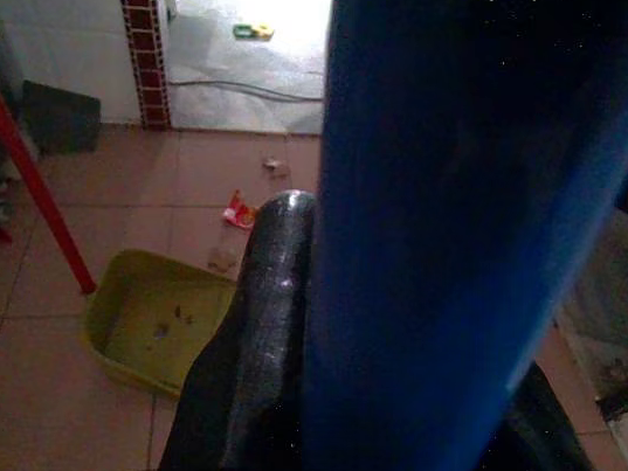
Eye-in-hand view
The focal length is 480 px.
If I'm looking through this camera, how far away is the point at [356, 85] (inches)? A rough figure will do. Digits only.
2
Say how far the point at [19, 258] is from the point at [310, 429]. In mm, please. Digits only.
1086
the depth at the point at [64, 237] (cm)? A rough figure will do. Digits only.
70
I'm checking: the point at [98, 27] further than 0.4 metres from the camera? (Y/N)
Y.
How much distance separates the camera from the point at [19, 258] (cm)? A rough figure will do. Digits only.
96
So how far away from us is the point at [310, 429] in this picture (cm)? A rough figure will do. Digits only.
6
